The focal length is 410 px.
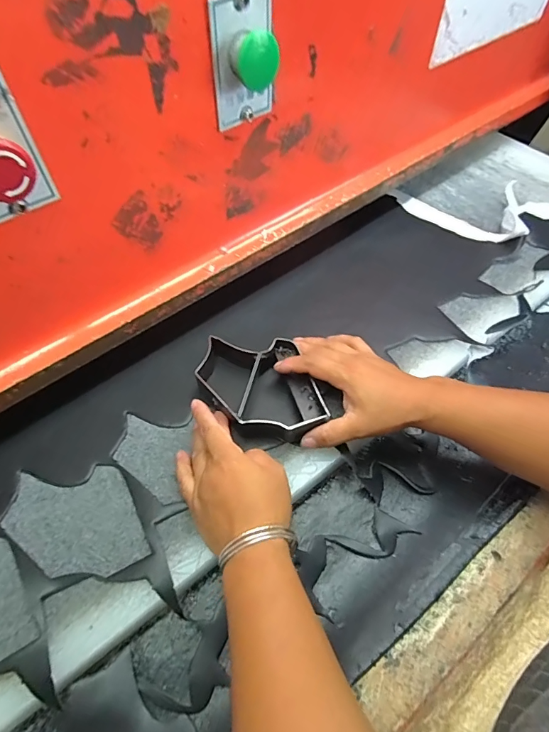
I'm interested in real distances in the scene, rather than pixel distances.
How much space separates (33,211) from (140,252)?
104mm

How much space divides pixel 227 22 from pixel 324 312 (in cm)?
28.9

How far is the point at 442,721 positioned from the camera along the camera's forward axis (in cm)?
28.1

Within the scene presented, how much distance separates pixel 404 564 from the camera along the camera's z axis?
1.232 feet

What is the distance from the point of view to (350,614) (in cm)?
35.0

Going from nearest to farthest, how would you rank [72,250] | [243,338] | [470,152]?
[72,250] → [243,338] → [470,152]

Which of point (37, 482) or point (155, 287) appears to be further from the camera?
point (155, 287)

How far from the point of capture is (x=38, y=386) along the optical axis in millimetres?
391

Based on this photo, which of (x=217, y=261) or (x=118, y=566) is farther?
(x=217, y=261)

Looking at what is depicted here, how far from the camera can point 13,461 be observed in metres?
0.39

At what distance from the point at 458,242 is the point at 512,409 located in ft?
1.06

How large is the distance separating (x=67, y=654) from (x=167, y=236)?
37.3cm

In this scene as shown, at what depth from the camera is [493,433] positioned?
0.37 metres

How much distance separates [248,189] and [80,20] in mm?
205

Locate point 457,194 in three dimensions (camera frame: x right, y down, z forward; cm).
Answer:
(28.4, -26.2, 66.4)

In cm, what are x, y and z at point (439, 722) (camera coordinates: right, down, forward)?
(11.7, 25.5, 28.1)

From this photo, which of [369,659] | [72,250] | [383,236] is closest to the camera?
[369,659]

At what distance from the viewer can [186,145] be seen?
0.37 meters

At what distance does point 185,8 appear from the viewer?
30.5 centimetres

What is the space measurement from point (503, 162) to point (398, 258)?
0.32m

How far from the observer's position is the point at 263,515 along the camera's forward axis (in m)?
0.32

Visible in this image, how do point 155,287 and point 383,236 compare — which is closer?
point 155,287

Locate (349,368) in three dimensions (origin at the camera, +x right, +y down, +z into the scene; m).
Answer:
(0.073, 0.005, 0.407)
